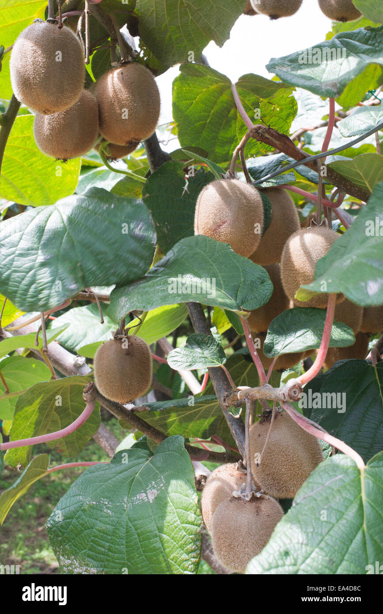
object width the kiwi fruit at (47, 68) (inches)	2
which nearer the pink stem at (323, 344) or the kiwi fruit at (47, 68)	pink stem
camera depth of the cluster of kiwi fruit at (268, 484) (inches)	21
